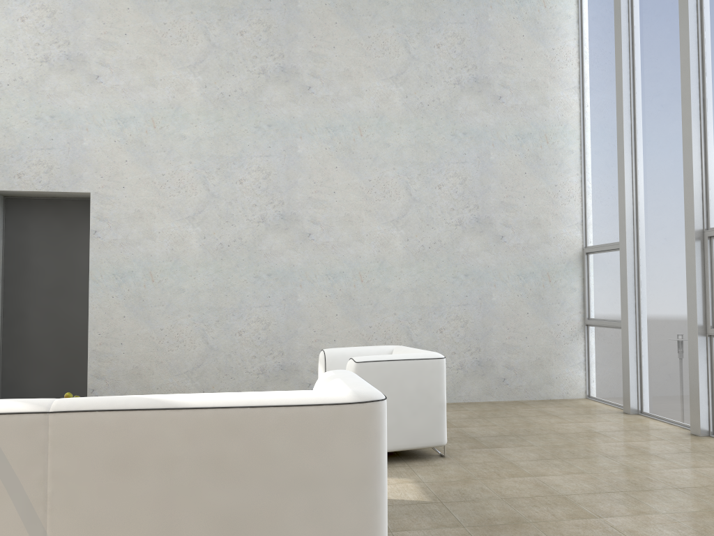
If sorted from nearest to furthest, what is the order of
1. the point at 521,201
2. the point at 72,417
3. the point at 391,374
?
1. the point at 72,417
2. the point at 391,374
3. the point at 521,201

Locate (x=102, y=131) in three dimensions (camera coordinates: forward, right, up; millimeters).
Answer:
(5947, -2444, 1311)

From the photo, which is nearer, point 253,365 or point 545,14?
point 253,365

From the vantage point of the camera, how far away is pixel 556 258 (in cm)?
665

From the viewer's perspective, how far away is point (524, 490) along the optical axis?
3507 millimetres

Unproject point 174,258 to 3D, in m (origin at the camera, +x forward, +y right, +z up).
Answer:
(6.01, -1.77, 0.09)

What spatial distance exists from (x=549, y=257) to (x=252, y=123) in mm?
3412

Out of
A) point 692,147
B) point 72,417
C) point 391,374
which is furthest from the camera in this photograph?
point 692,147

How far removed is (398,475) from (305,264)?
2845mm

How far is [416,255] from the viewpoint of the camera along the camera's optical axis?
640 cm

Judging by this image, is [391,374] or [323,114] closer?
[391,374]

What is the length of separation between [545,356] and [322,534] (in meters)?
4.67

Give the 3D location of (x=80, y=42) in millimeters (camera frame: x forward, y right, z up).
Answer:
(5955, -2662, 2172)

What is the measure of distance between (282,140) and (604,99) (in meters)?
3.34

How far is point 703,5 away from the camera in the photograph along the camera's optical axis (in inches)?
195

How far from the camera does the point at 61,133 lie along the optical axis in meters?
5.89

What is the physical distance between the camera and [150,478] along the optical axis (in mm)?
2339

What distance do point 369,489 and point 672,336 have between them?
12.8 ft

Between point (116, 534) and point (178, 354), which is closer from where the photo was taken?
point (116, 534)

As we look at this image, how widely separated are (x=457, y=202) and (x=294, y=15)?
2547mm

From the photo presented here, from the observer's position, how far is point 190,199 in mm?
6054

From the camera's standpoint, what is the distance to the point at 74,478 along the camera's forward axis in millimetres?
2296

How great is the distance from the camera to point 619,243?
232 inches
